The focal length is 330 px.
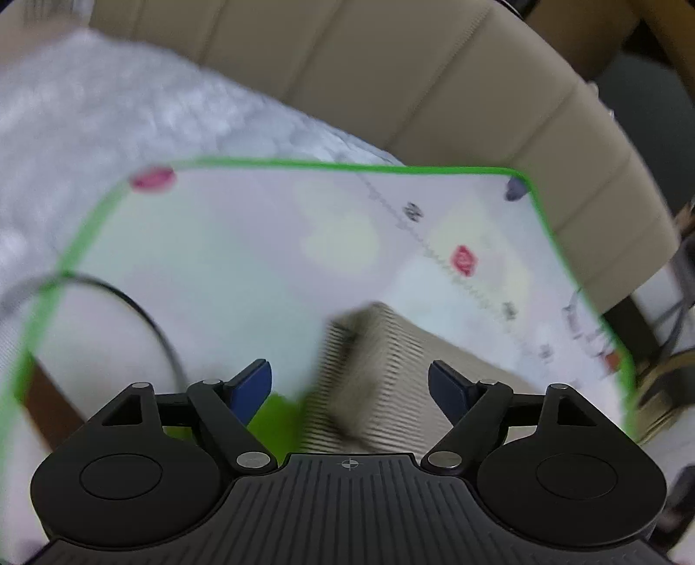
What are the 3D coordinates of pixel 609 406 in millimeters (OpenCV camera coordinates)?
(539, 256, 488)

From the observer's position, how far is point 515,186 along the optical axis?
1.673ft

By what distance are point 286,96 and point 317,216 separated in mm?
299

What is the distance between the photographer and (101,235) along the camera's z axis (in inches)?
7.74

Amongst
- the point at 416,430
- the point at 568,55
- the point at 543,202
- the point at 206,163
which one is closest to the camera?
the point at 416,430

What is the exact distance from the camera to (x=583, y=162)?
453 millimetres

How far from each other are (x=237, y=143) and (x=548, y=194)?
53.7cm

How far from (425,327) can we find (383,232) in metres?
0.121

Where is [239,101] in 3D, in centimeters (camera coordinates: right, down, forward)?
(-17.2, -27.4, 39.8)

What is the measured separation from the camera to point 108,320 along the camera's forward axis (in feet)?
0.572

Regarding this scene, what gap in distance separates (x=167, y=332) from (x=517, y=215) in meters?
0.569

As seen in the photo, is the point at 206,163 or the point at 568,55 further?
the point at 568,55

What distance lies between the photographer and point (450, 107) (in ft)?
1.474

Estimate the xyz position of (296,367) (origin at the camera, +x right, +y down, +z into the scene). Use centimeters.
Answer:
(-4.5, 6.2, 23.8)

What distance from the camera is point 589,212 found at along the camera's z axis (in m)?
0.513

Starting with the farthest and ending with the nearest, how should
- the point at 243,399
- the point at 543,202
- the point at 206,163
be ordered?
the point at 543,202, the point at 206,163, the point at 243,399

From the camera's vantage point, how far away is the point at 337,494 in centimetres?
5.1

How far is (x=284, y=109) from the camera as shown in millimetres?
442

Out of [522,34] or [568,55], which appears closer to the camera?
[522,34]

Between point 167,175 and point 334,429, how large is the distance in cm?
26.3

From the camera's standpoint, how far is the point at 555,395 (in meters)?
0.079

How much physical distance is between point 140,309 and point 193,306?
4.2 cm
